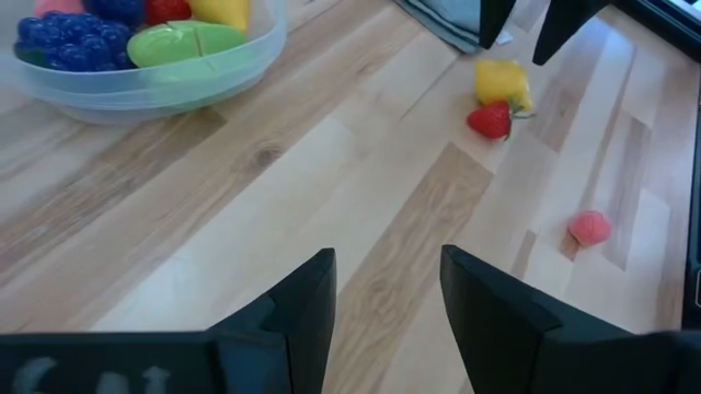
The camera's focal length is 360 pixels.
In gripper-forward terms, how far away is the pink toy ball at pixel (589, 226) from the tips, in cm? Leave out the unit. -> 15.6
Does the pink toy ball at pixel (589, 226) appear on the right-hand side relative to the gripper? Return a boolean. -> true
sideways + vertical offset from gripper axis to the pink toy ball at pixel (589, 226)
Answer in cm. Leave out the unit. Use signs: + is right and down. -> (17.4, 5.7)
